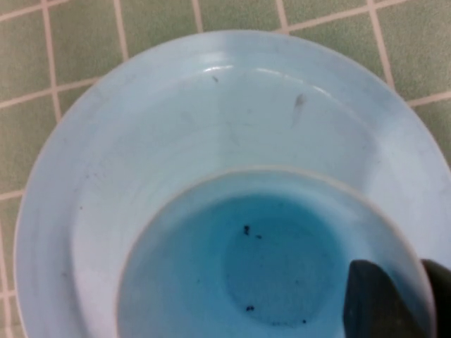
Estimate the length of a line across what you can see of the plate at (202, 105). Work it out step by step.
True size ≈ 19.3 cm
Edges: (20, 214), (426, 130)
Size in pixels = √((426 − 20)² + (214 − 130)²) = 415 px
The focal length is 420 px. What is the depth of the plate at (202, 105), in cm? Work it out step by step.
Depth = focal length × true size / size in pixels = 420 × 19.3 / 415 = 19.5 cm
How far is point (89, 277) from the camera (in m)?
0.207
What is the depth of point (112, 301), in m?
0.205
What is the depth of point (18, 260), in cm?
20.6
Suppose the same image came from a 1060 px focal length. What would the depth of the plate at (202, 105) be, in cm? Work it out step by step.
Depth = focal length × true size / size in pixels = 1060 × 19.3 / 415 = 49.3 cm
